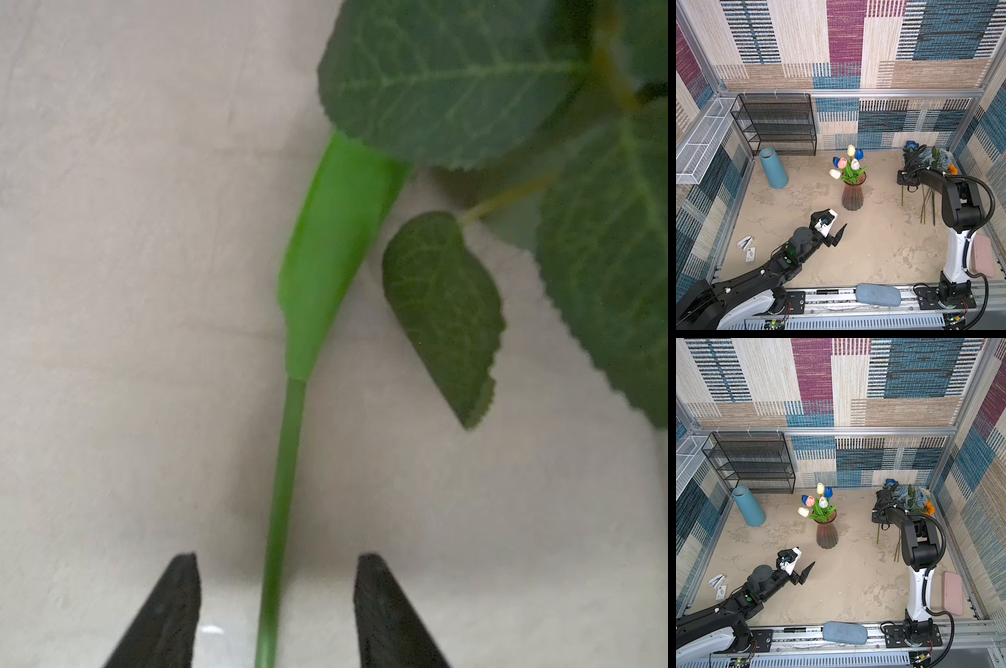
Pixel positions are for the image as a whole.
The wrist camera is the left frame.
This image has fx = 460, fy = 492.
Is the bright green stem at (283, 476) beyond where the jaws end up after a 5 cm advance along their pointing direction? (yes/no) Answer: No
